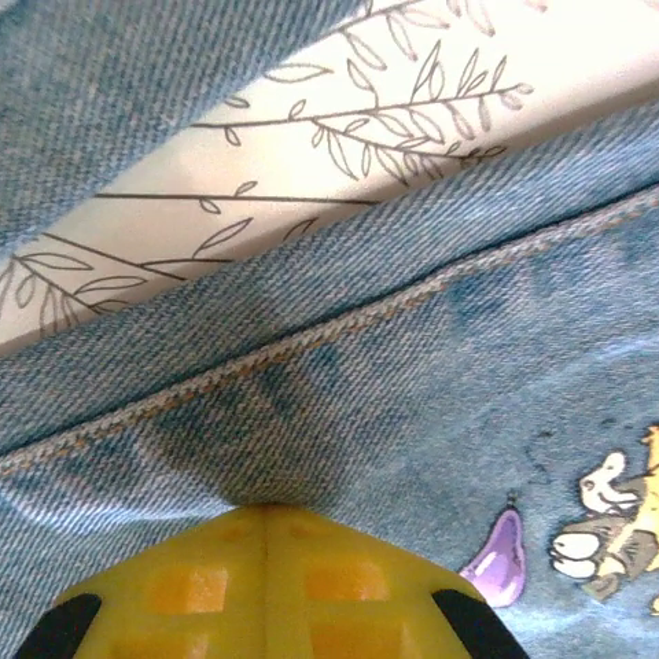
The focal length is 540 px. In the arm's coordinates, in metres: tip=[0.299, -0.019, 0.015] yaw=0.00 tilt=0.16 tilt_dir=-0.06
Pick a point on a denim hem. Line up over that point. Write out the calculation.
Denim hem: at (72, 442)
Where the gripper would land: (261, 518)
Error right in the picture ~ -0.029 m
Error up in the picture ~ 0.022 m
Picture right, in the arm's axes = (cos(yaw), sin(yaw)) = (cos(0.00), sin(0.00)) = (1.000, 0.000)
Picture up, in the arm's axes = (-sin(yaw), cos(yaw)) = (0.000, 1.000)
Move = error right * picture right + error up * picture up = -0.029 * (1.000, 0.000) + 0.022 * (0.000, 1.000) = (-0.029, 0.022) m
Target = tip + move = (0.299, -0.019) + (-0.029, 0.022) = (0.270, 0.003) m
Distance to move = sqrt((-0.029)**2 + 0.022**2) = 0.036 m
Lined up before the move (within 0.02 m)? 0.036 >= 0.02, so no
